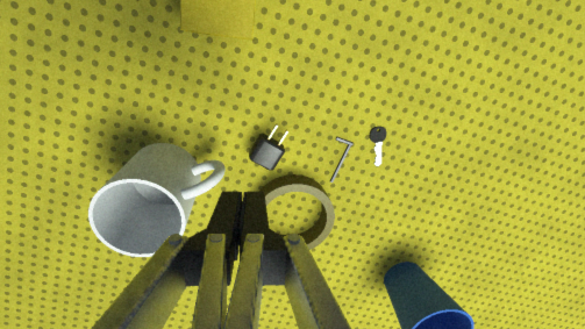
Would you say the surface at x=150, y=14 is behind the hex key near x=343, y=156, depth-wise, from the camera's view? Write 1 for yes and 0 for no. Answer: 0
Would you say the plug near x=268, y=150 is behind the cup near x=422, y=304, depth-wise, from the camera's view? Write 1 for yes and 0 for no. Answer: 0
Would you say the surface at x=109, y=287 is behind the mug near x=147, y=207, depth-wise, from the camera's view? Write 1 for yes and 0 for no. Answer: 1
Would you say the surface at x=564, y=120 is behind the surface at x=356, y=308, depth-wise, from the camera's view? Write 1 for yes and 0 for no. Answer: 0
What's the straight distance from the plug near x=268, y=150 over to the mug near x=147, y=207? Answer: Approx. 14.6 centimetres.
